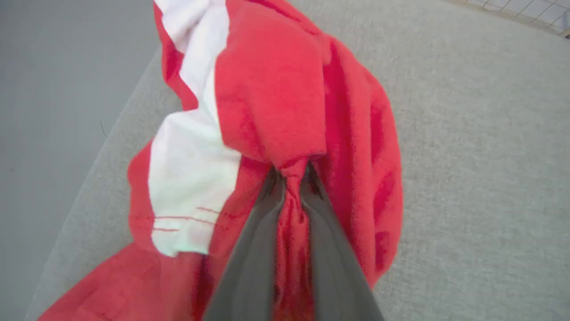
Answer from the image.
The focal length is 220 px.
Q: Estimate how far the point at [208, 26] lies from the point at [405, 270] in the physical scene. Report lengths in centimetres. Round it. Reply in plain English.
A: The distance of the point at [405, 270] from the point at [208, 26] is about 20 centimeters.
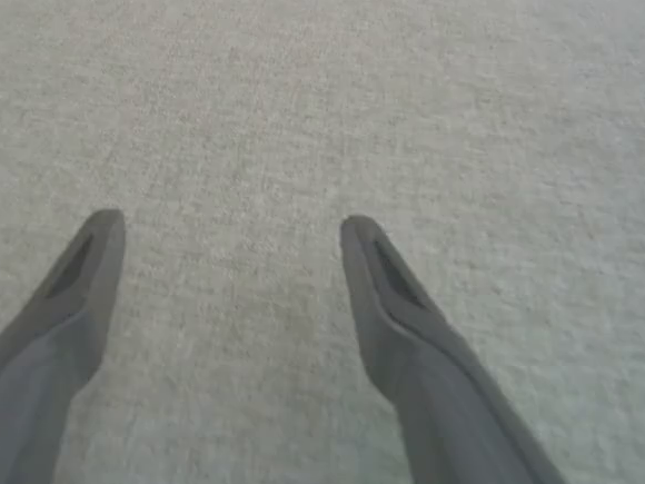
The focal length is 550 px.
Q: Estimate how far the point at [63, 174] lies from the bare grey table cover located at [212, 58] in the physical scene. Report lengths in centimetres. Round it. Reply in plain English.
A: The distance of the bare grey table cover located at [212, 58] from the point at [63, 174] is about 7 centimeters.
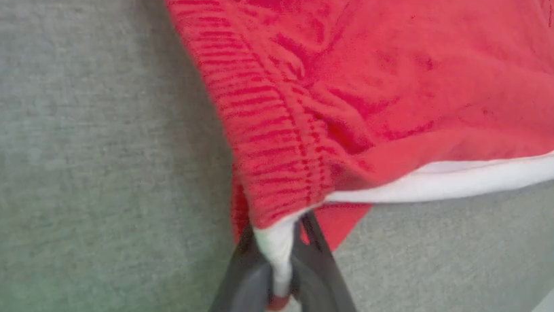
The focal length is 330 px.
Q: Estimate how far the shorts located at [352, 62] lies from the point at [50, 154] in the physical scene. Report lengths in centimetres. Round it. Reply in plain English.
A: The distance of the point at [50, 154] from the shorts located at [352, 62] is about 11 centimeters.
